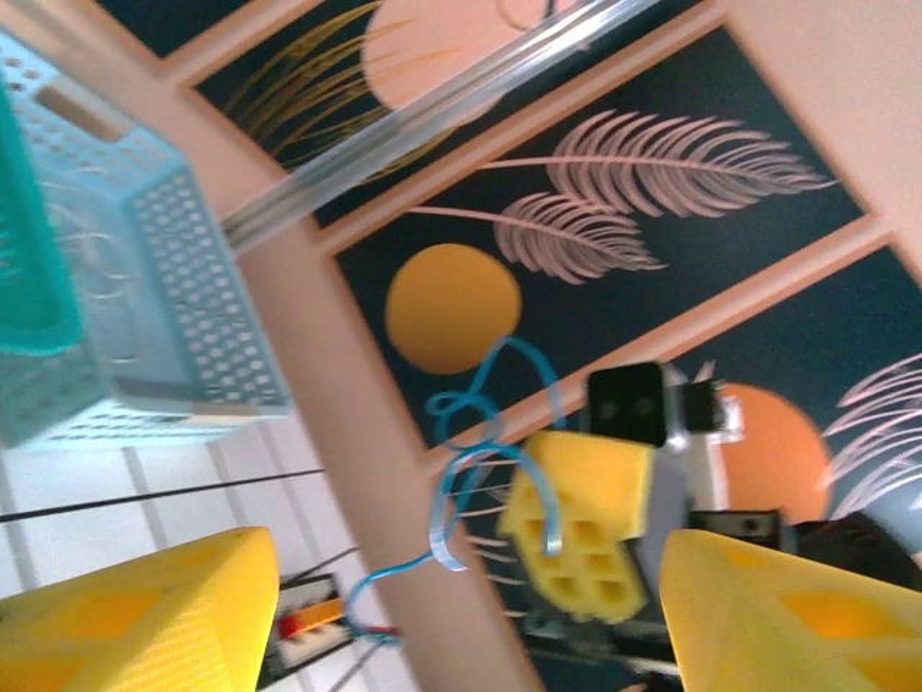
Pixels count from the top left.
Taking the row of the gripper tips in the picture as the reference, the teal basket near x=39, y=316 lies above it.
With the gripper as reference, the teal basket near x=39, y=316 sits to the left.
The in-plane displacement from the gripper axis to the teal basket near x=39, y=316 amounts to 203 mm left and 34 mm down.
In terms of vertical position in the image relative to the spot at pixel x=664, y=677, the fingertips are further up.
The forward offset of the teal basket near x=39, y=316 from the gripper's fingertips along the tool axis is 179 mm.
